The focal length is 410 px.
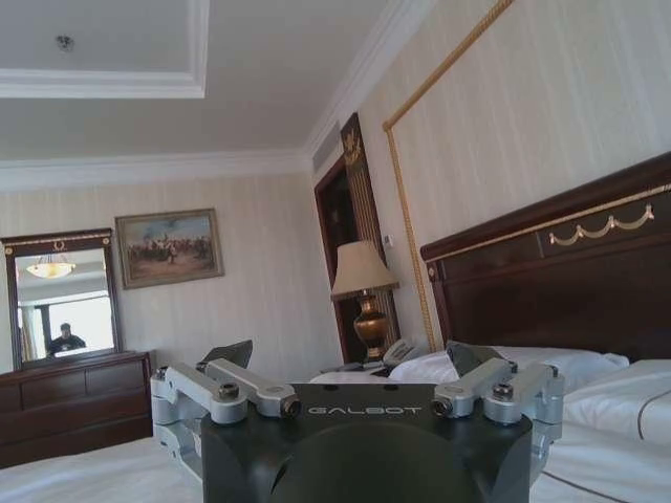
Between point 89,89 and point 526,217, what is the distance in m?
2.62

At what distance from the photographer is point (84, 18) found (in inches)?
82.87

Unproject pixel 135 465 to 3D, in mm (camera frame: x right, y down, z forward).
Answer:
(-550, 596, 1146)

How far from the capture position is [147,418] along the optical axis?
2824 millimetres

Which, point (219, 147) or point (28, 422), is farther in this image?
point (219, 147)

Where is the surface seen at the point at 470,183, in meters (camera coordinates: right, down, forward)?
(0.639, -0.325, 1.883)

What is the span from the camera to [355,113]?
288.9cm

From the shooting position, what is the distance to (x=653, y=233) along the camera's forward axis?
44.60 inches

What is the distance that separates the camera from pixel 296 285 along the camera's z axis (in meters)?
3.78

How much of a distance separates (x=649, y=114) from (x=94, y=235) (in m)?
3.50

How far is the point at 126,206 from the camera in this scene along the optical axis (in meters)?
3.44

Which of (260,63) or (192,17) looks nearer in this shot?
(192,17)

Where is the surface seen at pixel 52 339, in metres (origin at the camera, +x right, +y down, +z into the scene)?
(-2.102, 0.639, 3.075)

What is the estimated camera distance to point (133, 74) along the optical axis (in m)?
2.61

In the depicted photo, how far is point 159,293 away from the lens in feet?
11.17

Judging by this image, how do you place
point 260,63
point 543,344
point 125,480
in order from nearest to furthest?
point 125,480 → point 543,344 → point 260,63

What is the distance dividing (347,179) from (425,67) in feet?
4.51

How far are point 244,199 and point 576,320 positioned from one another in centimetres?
297.2

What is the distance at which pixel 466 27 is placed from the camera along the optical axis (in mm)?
1782

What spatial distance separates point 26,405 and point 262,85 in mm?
2588

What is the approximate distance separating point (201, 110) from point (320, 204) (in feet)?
4.40

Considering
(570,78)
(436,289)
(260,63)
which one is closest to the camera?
(570,78)

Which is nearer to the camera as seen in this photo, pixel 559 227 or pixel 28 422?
pixel 559 227
